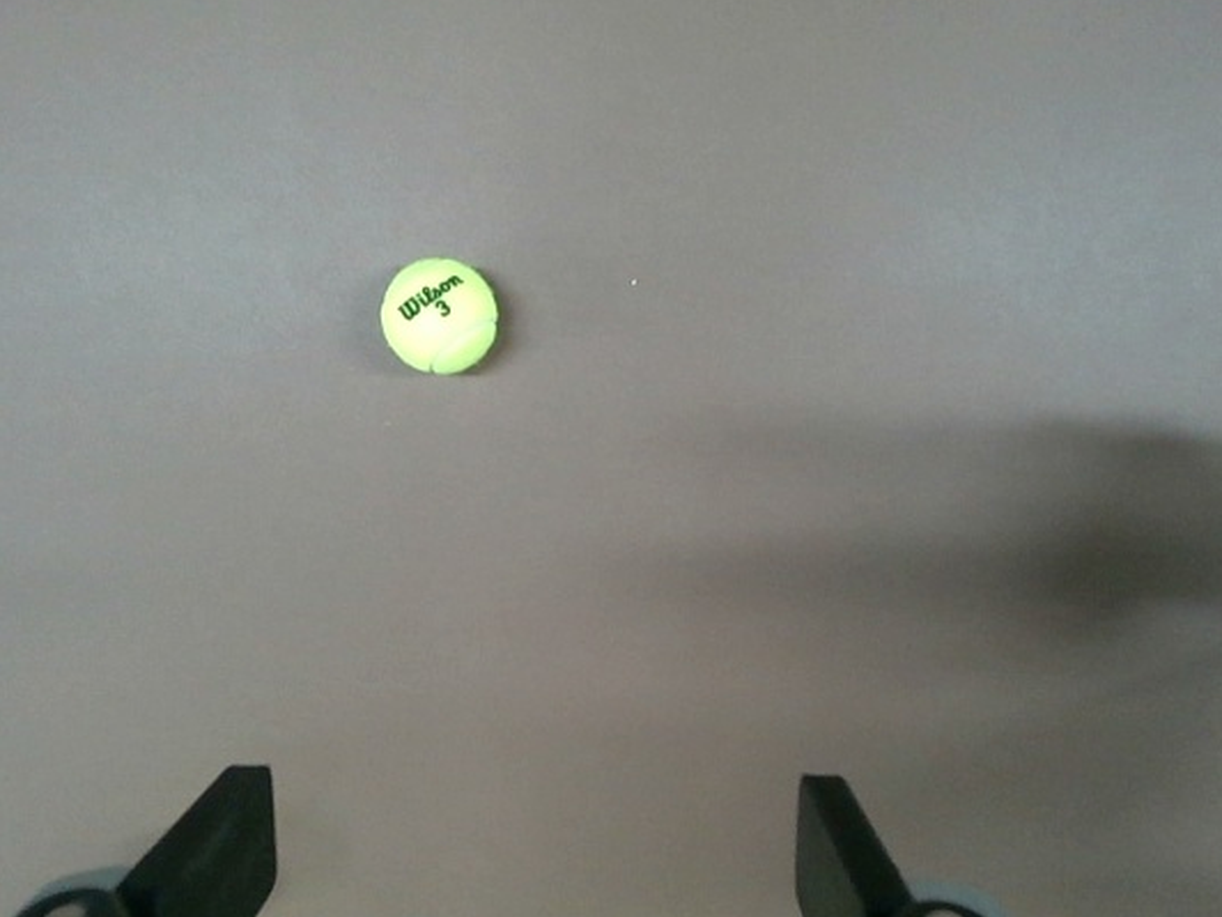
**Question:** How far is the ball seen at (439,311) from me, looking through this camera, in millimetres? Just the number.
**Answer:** 512

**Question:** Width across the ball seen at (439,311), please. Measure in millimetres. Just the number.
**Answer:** 67

